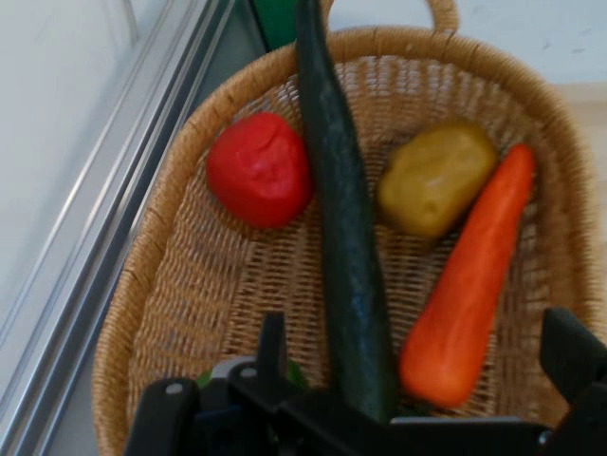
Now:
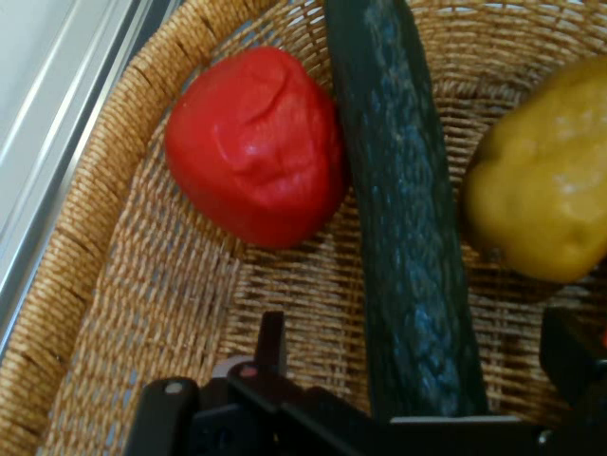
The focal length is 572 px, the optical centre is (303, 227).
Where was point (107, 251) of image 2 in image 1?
[172, 225]
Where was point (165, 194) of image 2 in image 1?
[203, 197]
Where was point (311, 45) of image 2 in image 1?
[292, 112]
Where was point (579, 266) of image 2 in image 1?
[435, 225]
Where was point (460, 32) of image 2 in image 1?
[382, 106]
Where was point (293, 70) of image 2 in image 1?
[281, 125]
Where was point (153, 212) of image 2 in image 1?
[196, 207]
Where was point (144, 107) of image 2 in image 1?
[194, 145]
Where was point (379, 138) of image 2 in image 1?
[327, 158]
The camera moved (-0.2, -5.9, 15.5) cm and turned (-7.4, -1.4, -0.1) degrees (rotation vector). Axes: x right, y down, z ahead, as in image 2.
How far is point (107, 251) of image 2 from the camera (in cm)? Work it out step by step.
In image 1: (172, 225)
Lens distortion: small
With the camera's turn undone = (172, 225) rotated by (7.4, 1.4, 0.1) degrees = (186, 151)
Shift in y = 151 - 251 = -100 px
Pixels from centre = 151 - 227 = -76 px
Depth = (focal length * move down - pixels from centre * move ahead) / shift = (572 * (-5.9) - (-76) * 15.5) / (-100) = (-3374.8 - (-1178)) / (-100) = -2196.8 / (-100) = 22.0 cm
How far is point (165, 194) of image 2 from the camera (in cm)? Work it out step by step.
In image 1: (203, 197)
Lens distortion: small
With the camera's turn undone = (203, 197) rotated by (7.4, 1.4, 0.1) degrees = (216, 122)
Shift in y = 122 - 194 = -72 px
Pixels from centre = 122 - 227 = -105 px
Depth = (focal length * move down - pixels from centre * move ahead) / shift = (572 * (-5.9) - (-105) * 15.5) / (-72) = (-3374.8 - (-1627.5)) / (-72) = -1747.3 / (-72) = 24.3 cm
